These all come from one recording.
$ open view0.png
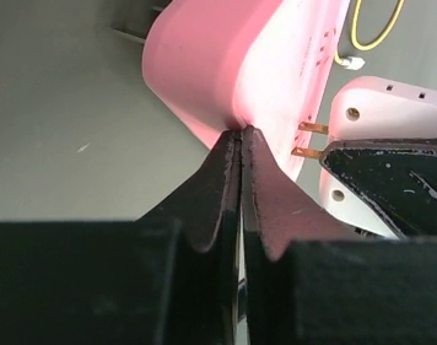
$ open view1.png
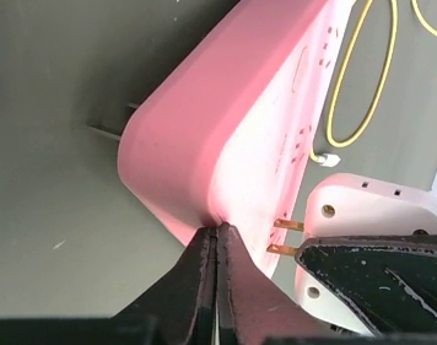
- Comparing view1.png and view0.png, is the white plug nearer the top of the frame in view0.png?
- Yes
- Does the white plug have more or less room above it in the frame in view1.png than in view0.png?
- More
